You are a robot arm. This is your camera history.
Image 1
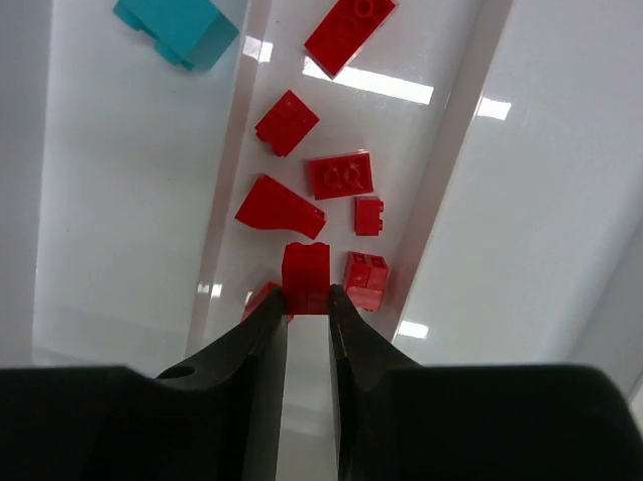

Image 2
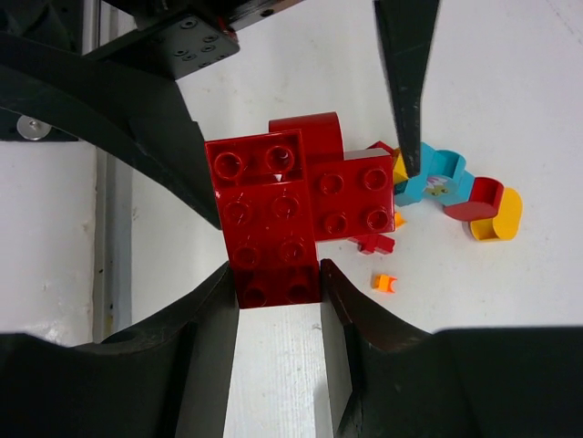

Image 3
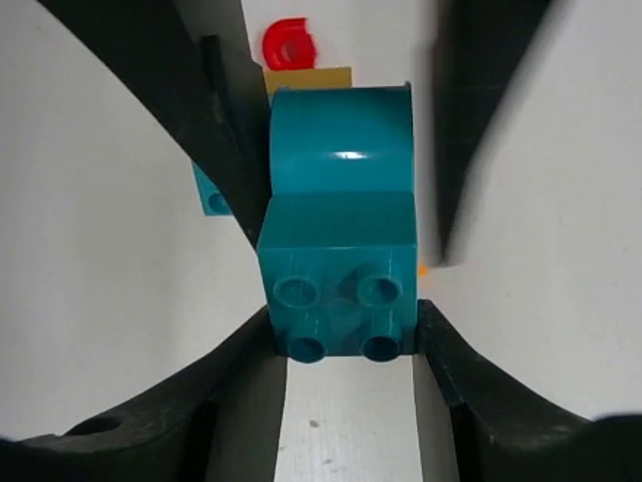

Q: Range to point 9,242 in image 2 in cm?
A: The depth is 32.8 cm.
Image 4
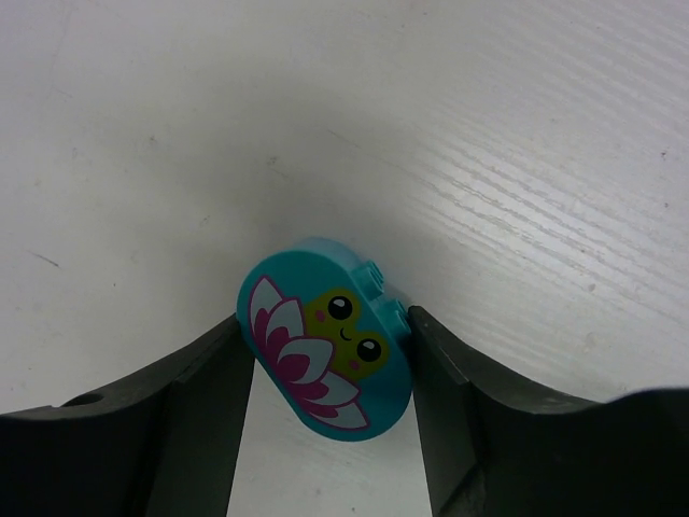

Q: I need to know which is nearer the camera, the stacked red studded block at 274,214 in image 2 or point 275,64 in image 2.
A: It's the stacked red studded block at 274,214 in image 2.
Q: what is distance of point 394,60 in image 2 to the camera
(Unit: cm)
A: Somewhere near 11.5 cm.
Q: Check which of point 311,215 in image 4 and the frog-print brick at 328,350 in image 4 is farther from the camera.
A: Point 311,215 in image 4 lies farther out.
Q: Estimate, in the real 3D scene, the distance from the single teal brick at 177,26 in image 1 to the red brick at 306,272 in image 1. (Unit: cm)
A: Roughly 9.0 cm.
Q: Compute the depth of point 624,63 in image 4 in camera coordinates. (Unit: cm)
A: The camera is 13.2 cm from point 624,63 in image 4.
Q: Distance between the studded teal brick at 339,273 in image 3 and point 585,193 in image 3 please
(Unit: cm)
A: Straight line: 41.3 cm.
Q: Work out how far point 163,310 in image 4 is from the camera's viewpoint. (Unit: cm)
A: It's 16.3 cm away.
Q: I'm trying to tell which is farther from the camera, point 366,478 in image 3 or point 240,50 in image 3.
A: Point 366,478 in image 3 is further away.
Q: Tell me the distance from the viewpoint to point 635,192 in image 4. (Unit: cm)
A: Somewhere near 13.8 cm.
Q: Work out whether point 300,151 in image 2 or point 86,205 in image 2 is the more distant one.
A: Point 86,205 in image 2 is the more distant one.
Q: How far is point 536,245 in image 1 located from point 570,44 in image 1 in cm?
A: Around 8.3 cm, point to point.
